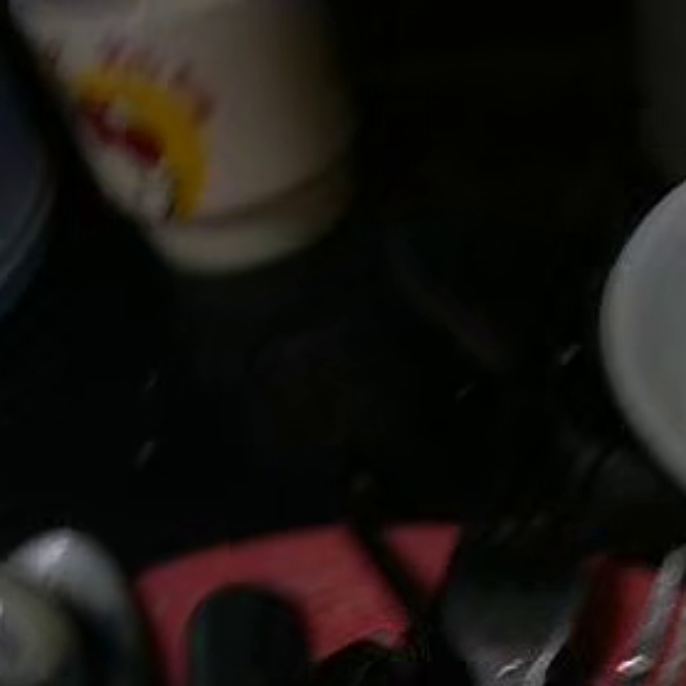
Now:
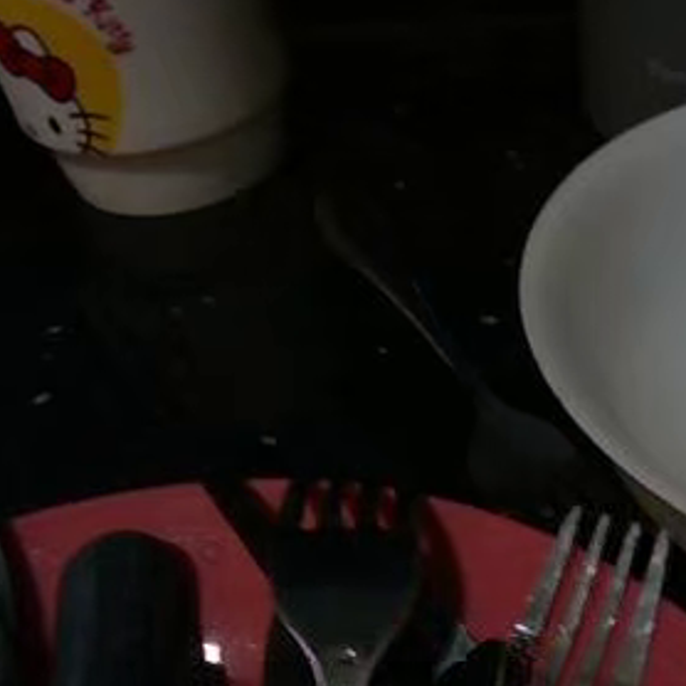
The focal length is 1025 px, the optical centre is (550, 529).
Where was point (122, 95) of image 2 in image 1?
[202, 158]
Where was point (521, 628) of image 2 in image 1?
[631, 664]
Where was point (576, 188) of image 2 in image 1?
[651, 230]
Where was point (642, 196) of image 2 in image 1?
out of view
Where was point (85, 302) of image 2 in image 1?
[175, 357]
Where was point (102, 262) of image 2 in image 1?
[188, 318]
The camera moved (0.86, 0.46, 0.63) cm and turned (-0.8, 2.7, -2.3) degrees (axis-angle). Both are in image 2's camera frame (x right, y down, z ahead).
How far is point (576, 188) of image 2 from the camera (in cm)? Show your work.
Match in image 1: (651, 230)
Lens distortion: small
With the camera's turn undone = (651, 230) rotated by (0.8, -2.7, 2.3) degrees = (615, 219)
Parallax in x = 615 − 576 = 39 px
Pixels from centre = 615 − 550 = 65 px
Depth = (focal length × move right − pixels from centre × move ahead) / parallax = (1025 × 0.86 − 65 × 0.63) / 39 = (881.5 − 40.95) / 39 = 840.55 / 39 = 21.6 cm
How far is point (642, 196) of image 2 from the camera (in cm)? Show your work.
Match in image 1: out of view, so can't triangulate
Depth by eye ≈ 22.9 cm
